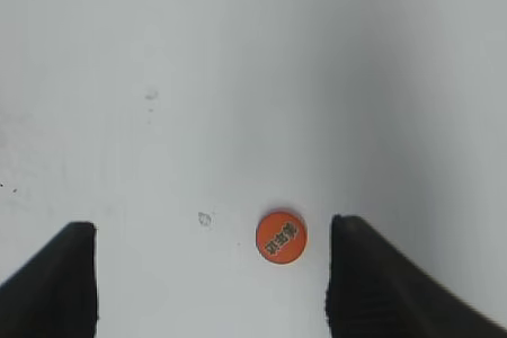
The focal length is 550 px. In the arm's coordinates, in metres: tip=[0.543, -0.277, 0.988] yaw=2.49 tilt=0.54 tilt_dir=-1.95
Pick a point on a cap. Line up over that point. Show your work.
Cap: pixel (281, 238)
Where the gripper would land: (262, 221)
Gap right in the picture ≈ 0.010 m
Gap up in the picture ≈ -0.010 m
Picture right, in the arm's axes = (cos(yaw), sin(yaw)) = (cos(2.49), sin(2.49)) = (-0.795, 0.606)
Picture up, in the arm's axes = (-sin(yaw), cos(yaw)) = (-0.606, -0.795)
Move = gap right × picture right + gap up × picture up = 0.010 × (-0.795, 0.606) + (-0.010) × (-0.606, -0.795) = (-0.002, 0.014) m
Goal = tip + move = (0.543, -0.277) + (-0.002, 0.014) = (0.541, -0.263) m
Distance to move = √((-0.002)² + 0.014²) = 0.014 m
Already lined up (within 0.02 m)? 0.014 < 0.02, so yes
